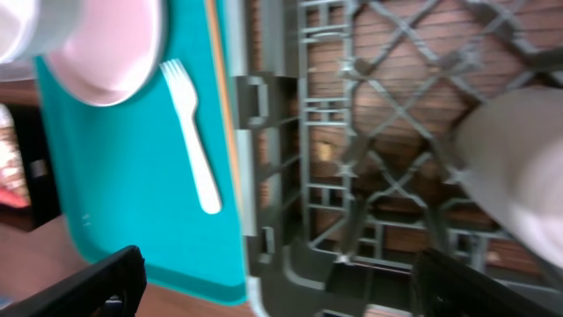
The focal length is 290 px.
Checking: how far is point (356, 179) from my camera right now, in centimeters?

24.1cm

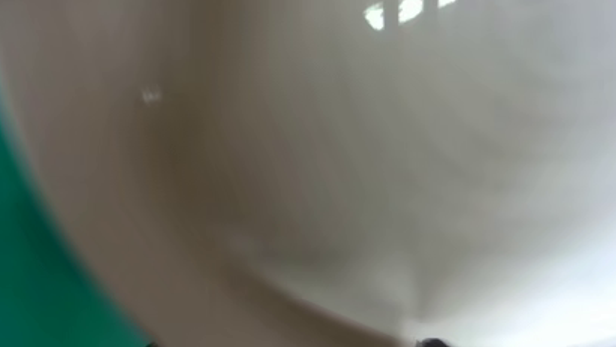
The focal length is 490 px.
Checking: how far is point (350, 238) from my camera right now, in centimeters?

9.7cm

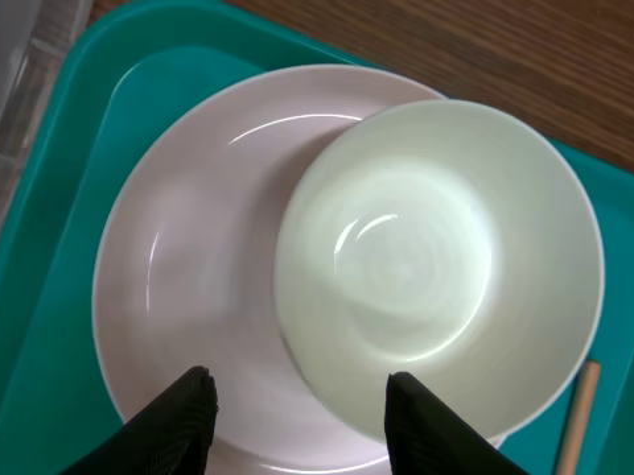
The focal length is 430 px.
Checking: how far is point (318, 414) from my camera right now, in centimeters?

18.8cm

